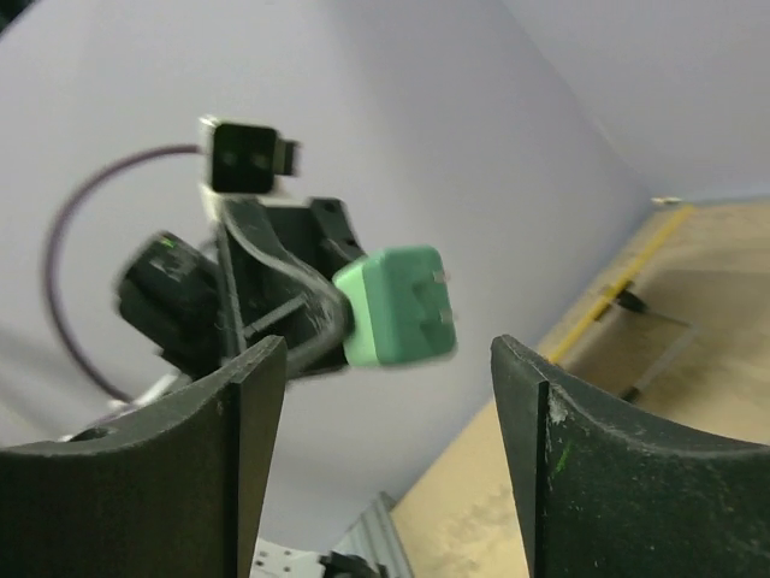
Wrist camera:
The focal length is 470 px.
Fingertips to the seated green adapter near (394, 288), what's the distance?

Around 21 mm

